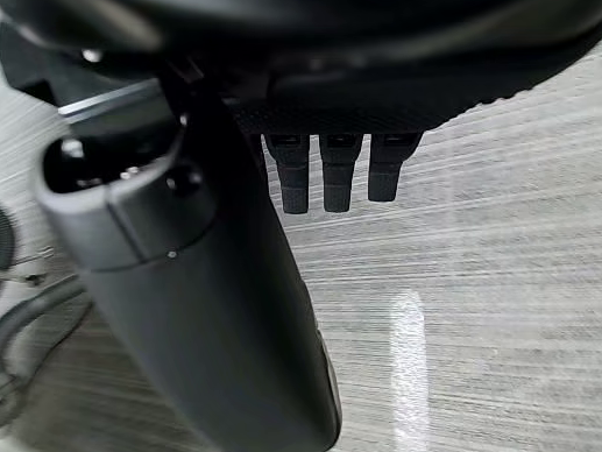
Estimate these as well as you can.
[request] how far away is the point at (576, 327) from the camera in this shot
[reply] Looks like 17.6 in.
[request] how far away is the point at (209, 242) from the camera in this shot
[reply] Looks like 2.1 in.
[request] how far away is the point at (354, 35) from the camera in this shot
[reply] Looks like 1.7 in.
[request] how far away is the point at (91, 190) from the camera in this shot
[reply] Looks like 1.8 in.
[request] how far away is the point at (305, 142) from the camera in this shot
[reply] Looks like 4.6 in.
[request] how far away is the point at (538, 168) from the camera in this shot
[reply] Looks like 20.0 in.
